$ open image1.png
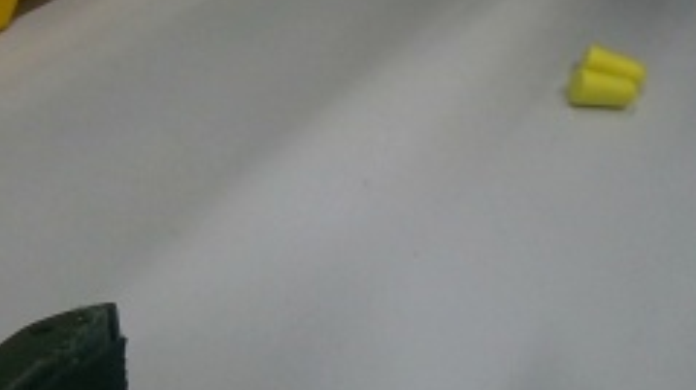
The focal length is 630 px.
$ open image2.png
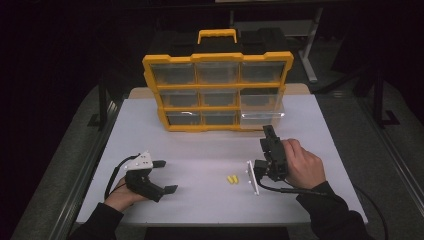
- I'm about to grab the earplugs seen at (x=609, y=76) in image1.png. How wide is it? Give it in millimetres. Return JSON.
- {"result_mm": 26}
